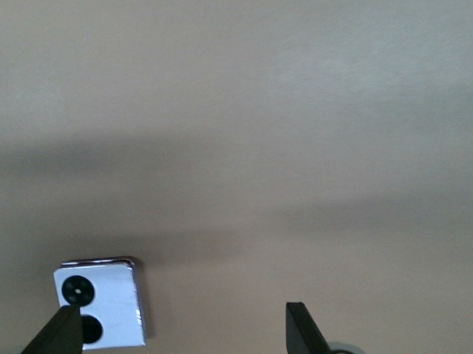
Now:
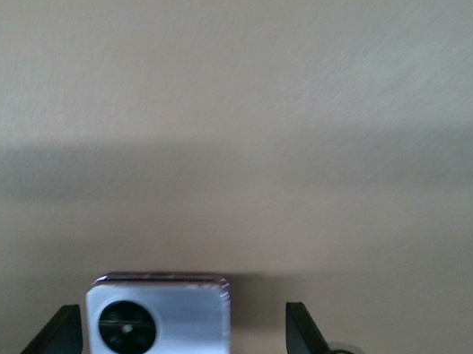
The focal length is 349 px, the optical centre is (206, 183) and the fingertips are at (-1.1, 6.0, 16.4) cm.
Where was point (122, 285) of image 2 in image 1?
[74, 267]
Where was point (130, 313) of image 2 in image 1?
[78, 282]
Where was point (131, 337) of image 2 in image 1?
[81, 296]
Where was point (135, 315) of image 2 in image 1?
[81, 283]
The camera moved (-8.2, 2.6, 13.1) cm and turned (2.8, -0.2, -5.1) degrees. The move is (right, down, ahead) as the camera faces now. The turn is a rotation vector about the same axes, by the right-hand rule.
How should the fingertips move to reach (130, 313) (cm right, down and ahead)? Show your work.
Match in image 1: (78, 282)
Lens distortion: small
Without the rotation = (78, 282) rotated by (-2.8, 0.2, 5.1) degrees = (68, 289)
Parallax in x = 68 - 130 = -62 px
Pixels from centre = 68 - 206 = -138 px
Depth = (focal length * move right - pixels from centre * move ahead) / parallax = (349 * (-8.2) - (-138) * 13.1) / (-62) = (-2861.8 - (-1807.8)) / (-62) = -1054 / (-62) = 17.0 cm
Right of the camera = (x - centre x) * depth / focal length = (130 - 206) * 17.0 / 349 = -3.7 cm
Down from the camera = (y - centre y) * depth / focal length = (313 - 183) * 17.0 / 349 = 6.3 cm
Offset = (right, down, depth) - fingertips = (-3.7, 6.3, 17.0) - (-1.1, 6.0, 16.4) = (-2.6, 0.3, 0.6) cm
Would the fingertips close on that exact spot? maybe
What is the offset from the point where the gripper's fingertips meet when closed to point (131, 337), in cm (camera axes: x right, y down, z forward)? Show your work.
Match in image 1: (81, 296)
Lens distortion: small
Without the rotation = (81, 296) rotated by (-2.8, 0.2, 5.1) degrees = (70, 303)
Parallax in x = 70 - 131 = -61 px
Pixels from centre = 70 - 206 = -136 px
Depth = (focal length * move right - pixels from centre * move ahead) / parallax = (349 * (-8.2) - (-136) * 13.1) / (-61) = (-2861.8 - (-1781.6)) / (-61) = -1080.2 / (-61) = 17.7 cm
Right of the camera = (x - centre x) * depth / focal length = (131 - 206) * 17.7 / 349 = -3.8 cm
Down from the camera = (y - centre y) * depth / focal length = (337 - 183) * 17.7 / 349 = 7.8 cm
Offset = (right, down, depth) - fingertips = (-3.8, 7.8, 17.7) - (-1.1, 6.0, 16.4) = (-2.7, 1.8, 1.3) cm
Would the fingertips close on that exact spot? no
